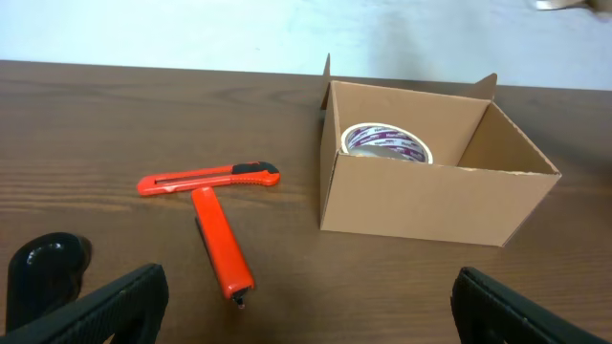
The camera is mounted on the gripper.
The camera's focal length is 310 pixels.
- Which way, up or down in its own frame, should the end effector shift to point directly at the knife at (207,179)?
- down
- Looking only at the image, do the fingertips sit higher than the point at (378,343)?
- yes
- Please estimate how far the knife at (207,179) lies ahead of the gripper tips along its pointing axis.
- 9.1 inches
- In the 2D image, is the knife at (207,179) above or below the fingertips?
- above
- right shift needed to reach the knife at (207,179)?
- no
